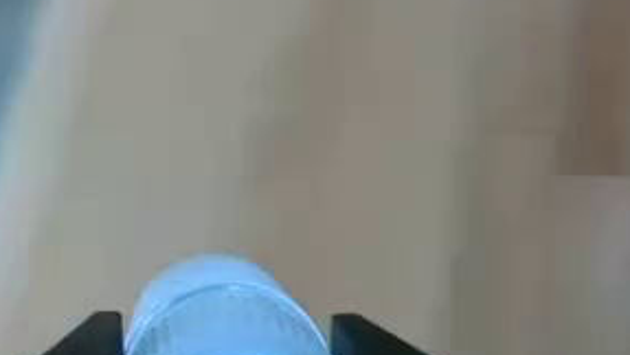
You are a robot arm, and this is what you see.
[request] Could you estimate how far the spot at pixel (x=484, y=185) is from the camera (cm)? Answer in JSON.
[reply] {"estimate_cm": 40.4}
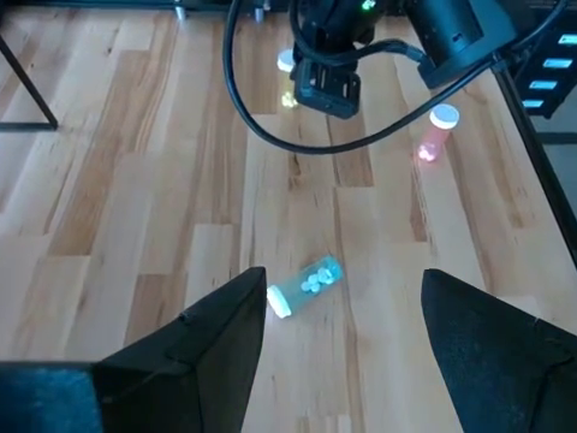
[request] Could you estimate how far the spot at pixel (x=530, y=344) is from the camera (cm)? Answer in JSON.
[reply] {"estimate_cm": 6.2}
